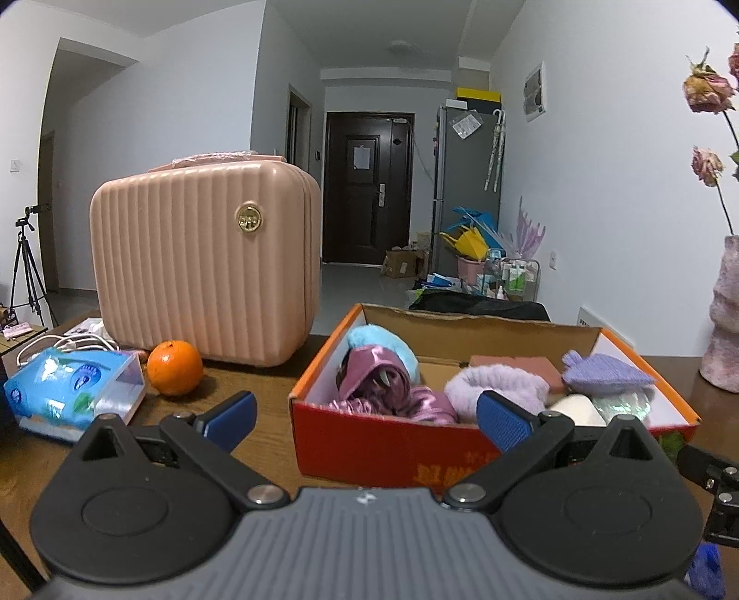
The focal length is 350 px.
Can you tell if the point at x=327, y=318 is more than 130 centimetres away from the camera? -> Yes
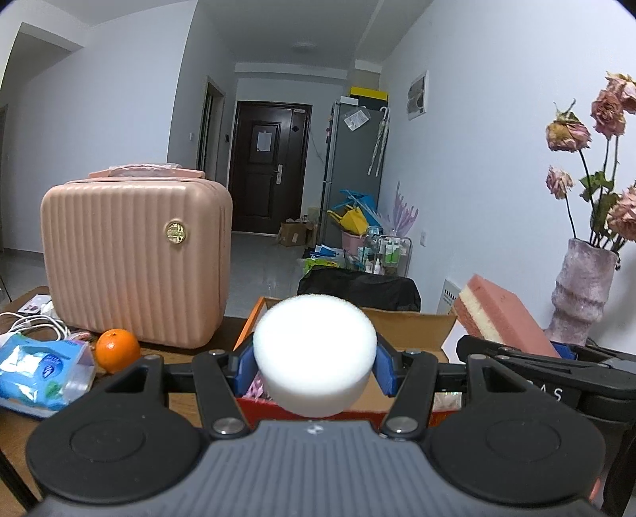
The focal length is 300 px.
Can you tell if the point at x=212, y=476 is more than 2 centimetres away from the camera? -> Yes
